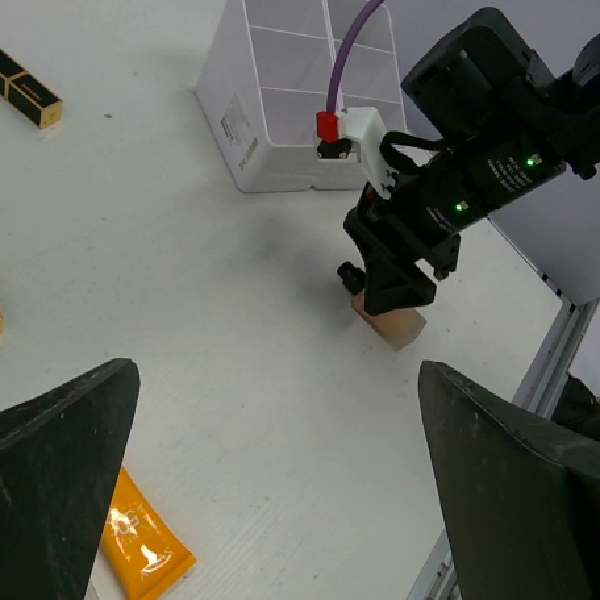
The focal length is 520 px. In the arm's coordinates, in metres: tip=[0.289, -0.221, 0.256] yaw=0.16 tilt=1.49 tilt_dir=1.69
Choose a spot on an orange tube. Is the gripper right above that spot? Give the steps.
Orange tube: pixel (146, 553)
Spot straight below the gripper: (117, 521)
Gap right in the image ≈ 0.021 m
Gap up in the image ≈ -0.016 m
Image right, in the arm's axes = (cos(yaw), sin(yaw)) = (cos(0.16), sin(0.16)) = (0.987, 0.159)
Image up, in the arm's axes = (-sin(yaw), cos(yaw)) = (-0.159, 0.987)
Move = gap right × image right + gap up × image up = 0.021 × (0.987, 0.159) + (-0.016) × (-0.159, 0.987) = (0.023, -0.012) m
Goal = tip + move = (0.289, -0.221) + (0.023, -0.012) = (0.312, -0.233) m
Length of the move = √(0.023² + (-0.012)²) = 0.026 m
Lined up (within 0.02 m)? 0.026 ≥ 0.02, so no
